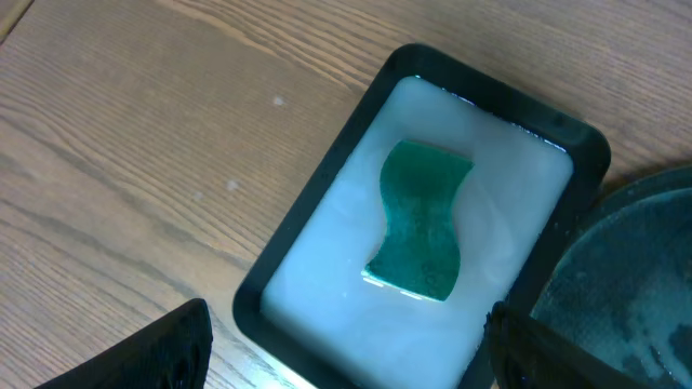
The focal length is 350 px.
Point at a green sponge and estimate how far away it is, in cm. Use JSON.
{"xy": [414, 264], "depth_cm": 26.2}
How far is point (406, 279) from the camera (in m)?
0.260
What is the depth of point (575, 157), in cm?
28.8
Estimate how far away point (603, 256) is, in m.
0.276
